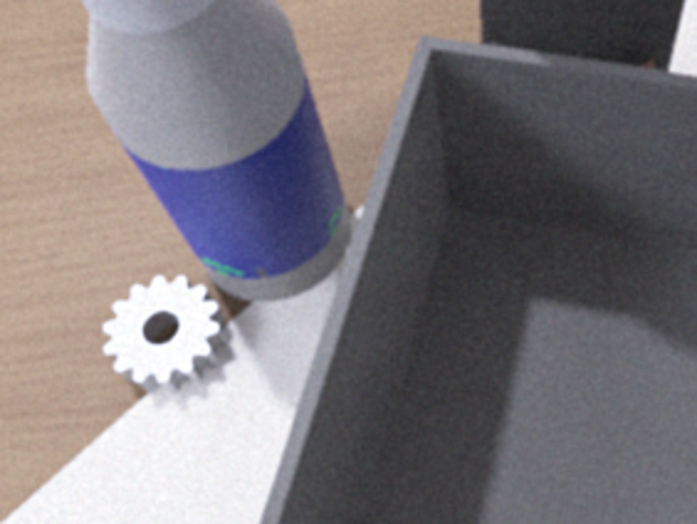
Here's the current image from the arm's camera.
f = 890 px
Depth-wise, of the bottle at 203,87 and the spot at 127,418, the nearer is the bottle at 203,87.
Measured from the camera, the spot at 11,376 is 10.8 in away.
The camera depth at the spot at 124,80 is 7.7 in.
Of the spot at 604,117 and the spot at 577,263, the one nearer the lens is the spot at 604,117.
As far as I can tell, the spot at 688,414 is 9.1 in from the camera.
The estimated depth of the spot at 668,137 from the camera is 8.4 in.
